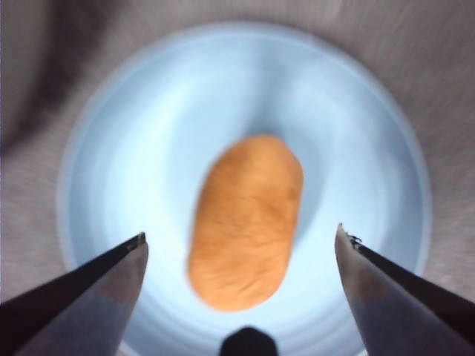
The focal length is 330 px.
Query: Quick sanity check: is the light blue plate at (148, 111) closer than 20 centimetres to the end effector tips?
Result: yes
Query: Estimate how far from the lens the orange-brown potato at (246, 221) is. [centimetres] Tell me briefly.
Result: The orange-brown potato at (246, 221) is at a depth of 14.9 centimetres.
